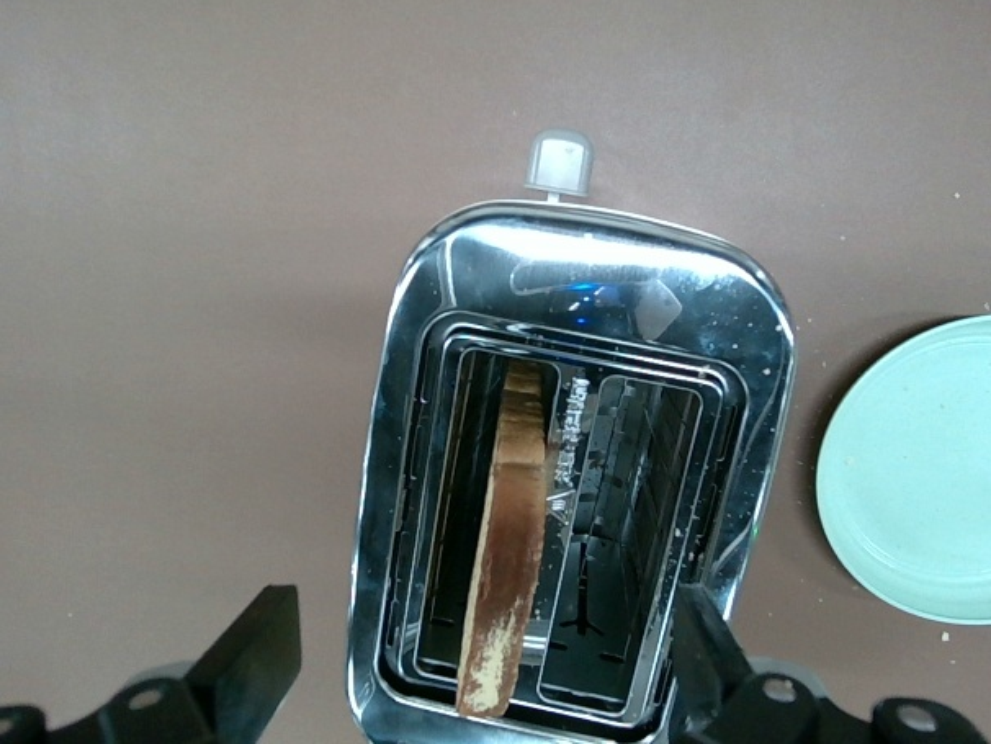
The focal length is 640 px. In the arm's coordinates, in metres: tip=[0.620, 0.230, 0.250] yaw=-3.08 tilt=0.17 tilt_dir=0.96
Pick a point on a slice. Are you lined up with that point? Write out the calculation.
Slice: at (507, 564)
Going straight down, the gripper lands at: (507, 533)
Offset right in the image ≈ 0.000 m
Offset up in the image ≈ -0.009 m
Image right, in the arm's axes = (cos(yaw), sin(yaw)) = (cos(-3.08), sin(-3.08)) = (-0.998, -0.062)
Image up, in the arm's axes = (-sin(yaw), cos(yaw)) = (0.062, -0.998)
Move = offset right · image right + offset up · image up = 0.000 · (-0.998, -0.062) + (-0.009) · (0.062, -0.998) = (-0.001, 0.009) m
New position = tip + move = (0.620, 0.230) + (-0.001, 0.009) = (0.619, 0.239) m
Length of the move = √((-0.001)² + 0.009²) = 0.009 m
Lined up (within 0.02 m)? 0.009 < 0.02, so yes
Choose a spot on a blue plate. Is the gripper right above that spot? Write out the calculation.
Blue plate: at (932, 461)
Going straight down, the gripper lands at: (507, 533)
Offset right in the image ≈ 0.240 m
Offset up in the image ≈ -0.062 m (measured in the arm's xy plane; from this camera angle, the point appears above the landing spot)
Image right, in the arm's axes = (cos(yaw), sin(yaw)) = (cos(-3.08), sin(-3.08)) = (-0.998, -0.062)
Image up, in the arm's axes = (-sin(yaw), cos(yaw)) = (0.062, -0.998)
Move = offset right · image right + offset up · image up = 0.240 · (-0.998, -0.062) + (-0.062) · (0.062, -0.998) = (-0.243, 0.047) m
New position = tip + move = (0.620, 0.230) + (-0.243, 0.047) = (0.377, 0.277) m
Length of the move = √((-0.243)² + 0.047²) = 0.248 m
Lined up (within 0.02 m)? 0.248 ≥ 0.02, so no
